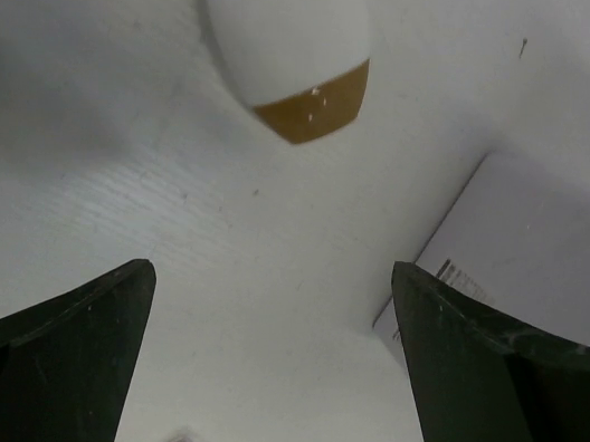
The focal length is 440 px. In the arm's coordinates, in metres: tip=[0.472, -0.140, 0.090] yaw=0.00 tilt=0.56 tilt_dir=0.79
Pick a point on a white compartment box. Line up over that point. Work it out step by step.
White compartment box: pixel (554, 255)
Spot straight below the gripper: (216, 191)
Error right in the picture ≈ 0.146 m
Error up in the picture ≈ -0.030 m
Picture right, in the arm's axes = (cos(yaw), sin(yaw)) = (cos(0.00), sin(0.00)) = (1.000, 0.000)
Picture up, in the arm's axes = (-sin(yaw), cos(yaw)) = (0.000, 1.000)
Move = error right * picture right + error up * picture up = 0.146 * (1.000, 0.000) + (-0.030) * (0.000, 1.000) = (0.146, -0.030) m
Goal = tip + move = (0.472, -0.140) + (0.146, -0.030) = (0.618, -0.170) m
Distance to move = sqrt(0.146^2 + (-0.030)^2) = 0.149 m
Already lined up (within 0.02 m)? 0.149 >= 0.02, so no
